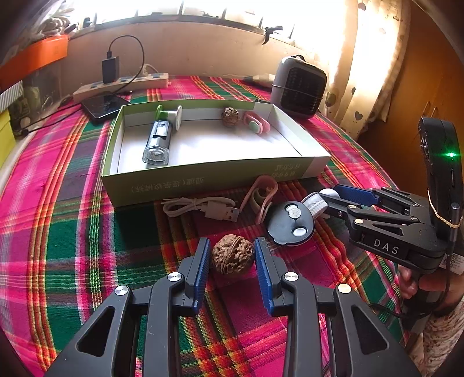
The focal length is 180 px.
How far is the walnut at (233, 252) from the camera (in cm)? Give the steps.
Physical size: about 2.7 cm
Opposite edges: (226, 275), (239, 235)
Size in pixels = sqrt((239 - 226)^2 + (275 - 235)^2) = 42 px
Depth = focal length * physical size / size in pixels = 180 * 2.7 / 42 = 11.6 cm
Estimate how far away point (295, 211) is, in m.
0.146
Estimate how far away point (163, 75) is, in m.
0.348
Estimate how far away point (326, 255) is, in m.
0.142
